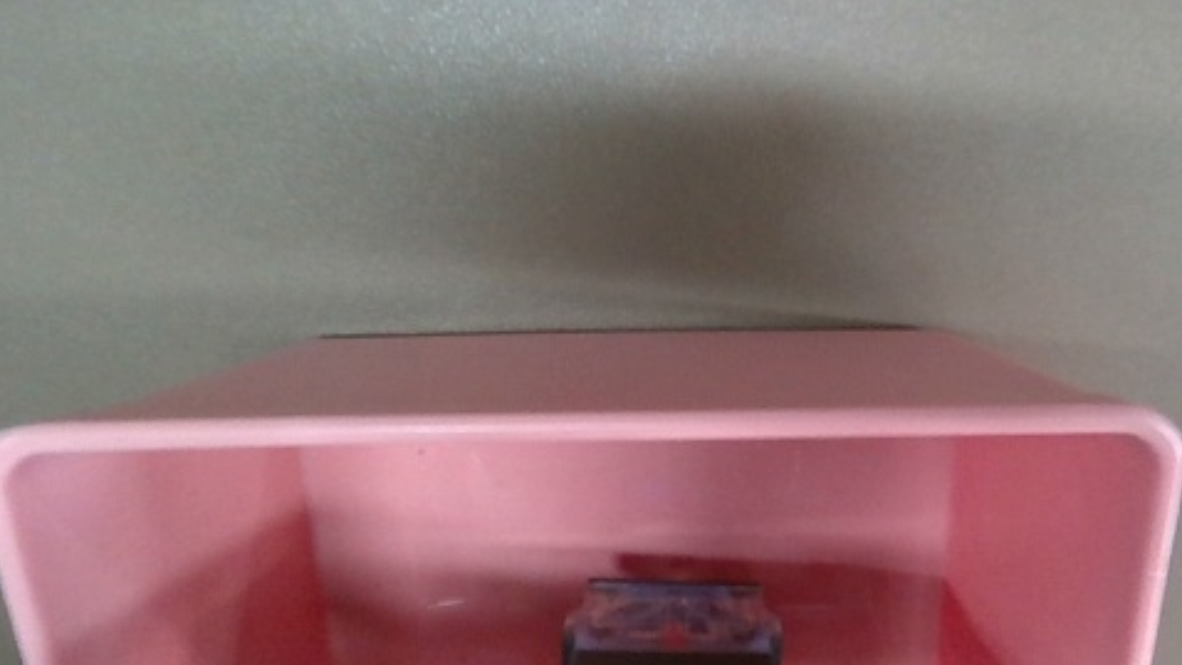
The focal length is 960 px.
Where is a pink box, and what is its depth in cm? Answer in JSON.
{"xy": [283, 567], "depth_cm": 17.6}
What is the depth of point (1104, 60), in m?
0.172
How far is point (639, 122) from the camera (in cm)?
17.0
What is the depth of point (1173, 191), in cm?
18.0
